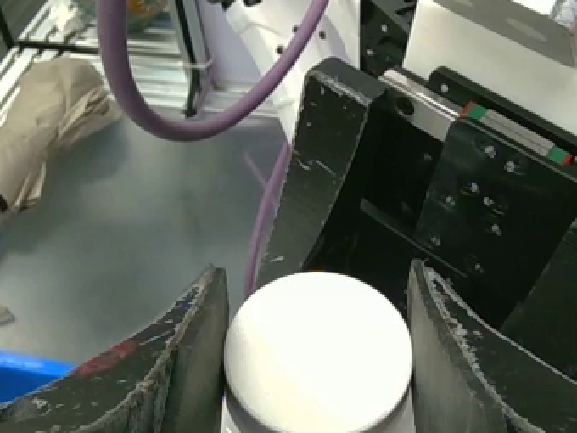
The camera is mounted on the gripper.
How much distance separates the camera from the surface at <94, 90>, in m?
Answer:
0.789 metres.
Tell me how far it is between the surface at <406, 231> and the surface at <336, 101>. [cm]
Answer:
Estimated: 5.2 centimetres.
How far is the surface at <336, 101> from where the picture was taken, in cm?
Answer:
The camera is 17.2 centimetres from the surface at <336, 101>.
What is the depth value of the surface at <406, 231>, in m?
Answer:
0.203 metres, roughly.
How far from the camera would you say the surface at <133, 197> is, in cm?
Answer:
About 76.3 centimetres from the camera.
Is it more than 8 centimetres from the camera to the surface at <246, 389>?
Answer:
yes
